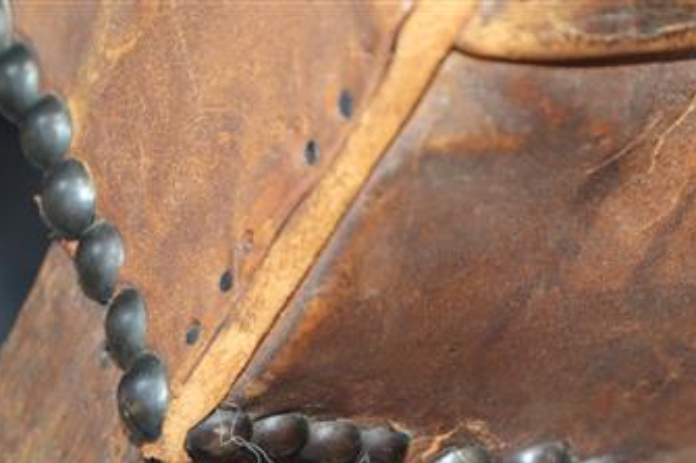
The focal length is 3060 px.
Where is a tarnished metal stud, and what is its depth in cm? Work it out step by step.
Pixel: (144, 397)
Opposite edges: (142, 441), (146, 353)
Apparent size = √((146 − 142)² + (441 − 353)²) = 88 px
Physical size ≈ 1.1 cm
Depth = focal length × physical size ÷ apparent size = 3060 × 1.1 ÷ 88 = 38.3 cm
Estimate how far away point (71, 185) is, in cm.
40.3
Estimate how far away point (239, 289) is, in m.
0.38
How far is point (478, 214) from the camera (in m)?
0.37
